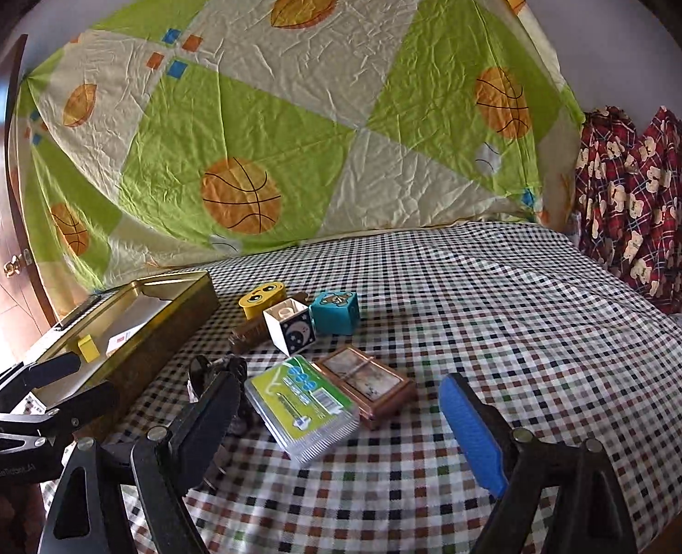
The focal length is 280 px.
[request] How far is the spot at (129, 140) from me, looking through this camera (meters)? Use a full sentence.
[reply] The spot at (129, 140) appears at a camera distance of 0.414 m.
[request] Give me the depth of the spot at (495, 316). I need it in meters. Use a full sentence.
[reply] The distance from the camera to the spot at (495, 316) is 0.248 m.
[request] Work out how far the spot at (223, 479) is from the camera's viewpoint. I need it in meters. Use a full sentence.
[reply] The camera sees the spot at (223, 479) at a depth of 0.133 m.
[request] Find the depth of the spot at (373, 418). I need it in meters. Use a full sentence.
[reply] Seen from the camera, the spot at (373, 418) lies at a depth of 0.157 m.
[request] Of the two, the spot at (435, 236) and the spot at (477, 373), which one is farther back? Use a full sentence.
[reply] Checking the spot at (435, 236) against the spot at (477, 373), the farther from the camera turns out to be the spot at (435, 236).
